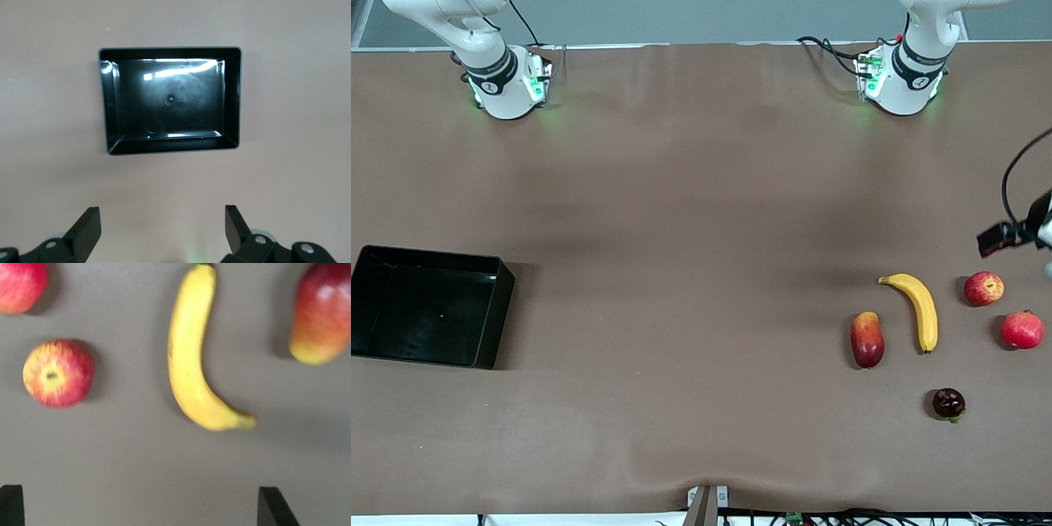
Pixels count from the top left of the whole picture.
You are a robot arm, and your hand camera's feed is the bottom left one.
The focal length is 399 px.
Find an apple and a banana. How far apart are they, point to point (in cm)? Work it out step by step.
Apple: pixel (59, 372), depth: about 40.6 cm
Banana: pixel (195, 353), depth: about 42.2 cm
Difference across the image: about 14.2 cm
Depth difference = 42.2 - 40.6 = 1.6 cm
Total distance = sqrt(difference across the image^2 + depth difference^2) = sqrt(14.2^2 + 1.6^2) = 14.3 cm
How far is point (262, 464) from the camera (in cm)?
47.7
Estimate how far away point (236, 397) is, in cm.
46.5
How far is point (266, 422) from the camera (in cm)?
46.8
